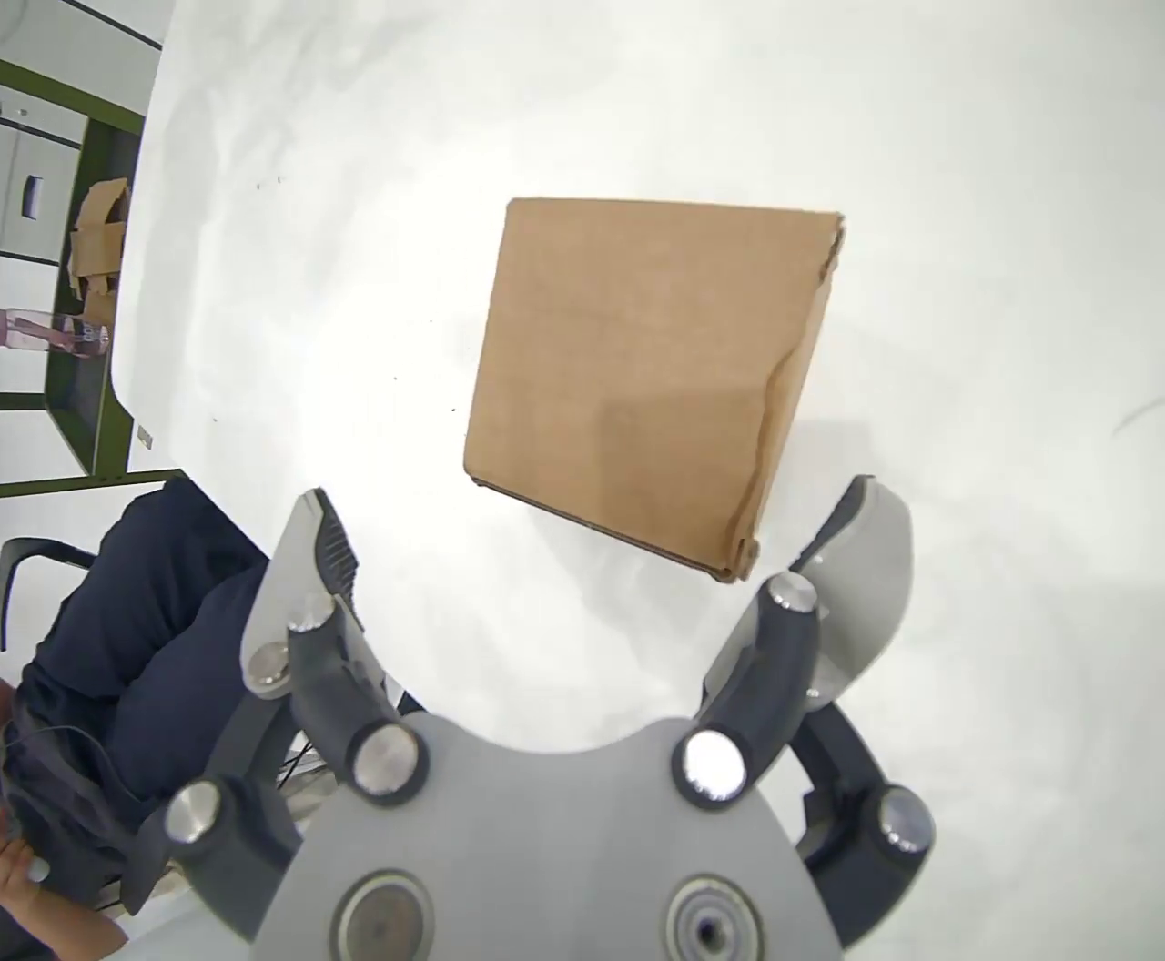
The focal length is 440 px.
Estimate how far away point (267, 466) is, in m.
0.301
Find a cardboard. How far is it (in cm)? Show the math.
Location: (649, 345)
Edge pixels: (598, 529), (680, 204)
Span in the image = √((680 - 598)² + (529 - 204)²) = 335 px
Actual span ≈ 8.2 cm
Distance from the camera = focal length · actual span / span in the image = 440 · 8.2 / 335 = 10.8 cm
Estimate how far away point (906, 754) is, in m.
0.156
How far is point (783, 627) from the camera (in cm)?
7.2
